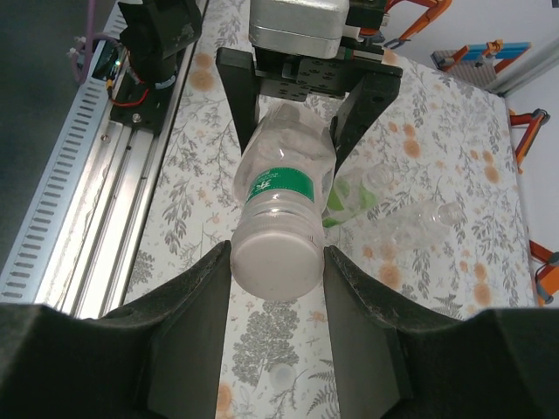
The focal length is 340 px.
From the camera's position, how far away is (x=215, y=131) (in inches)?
20.82

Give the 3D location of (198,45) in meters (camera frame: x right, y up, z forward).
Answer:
(-0.138, 0.271, 0.570)

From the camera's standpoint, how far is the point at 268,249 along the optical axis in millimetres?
135

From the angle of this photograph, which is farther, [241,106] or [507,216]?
[507,216]

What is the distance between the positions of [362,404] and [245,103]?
7.69 inches

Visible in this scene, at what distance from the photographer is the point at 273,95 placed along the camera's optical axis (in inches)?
10.88

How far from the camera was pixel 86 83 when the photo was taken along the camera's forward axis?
0.484 metres

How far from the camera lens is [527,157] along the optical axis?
0.777 meters

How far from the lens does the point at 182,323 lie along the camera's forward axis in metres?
0.075

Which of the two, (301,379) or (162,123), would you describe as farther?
(162,123)

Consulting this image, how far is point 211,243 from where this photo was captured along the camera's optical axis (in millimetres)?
472

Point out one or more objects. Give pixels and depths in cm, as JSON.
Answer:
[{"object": "green-tinted bottle", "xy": [352, 196], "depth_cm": 43.4}, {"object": "held bottle", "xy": [278, 231], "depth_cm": 13.3}, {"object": "pale loose cap", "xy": [281, 375], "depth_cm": 44.7}]

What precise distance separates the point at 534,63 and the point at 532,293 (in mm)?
526

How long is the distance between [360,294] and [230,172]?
0.443m

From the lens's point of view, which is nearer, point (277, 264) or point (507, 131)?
point (277, 264)

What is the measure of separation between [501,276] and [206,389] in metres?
0.694

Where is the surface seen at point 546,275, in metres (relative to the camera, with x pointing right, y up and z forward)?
(0.525, -0.133, 0.674)

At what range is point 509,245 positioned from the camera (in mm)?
668
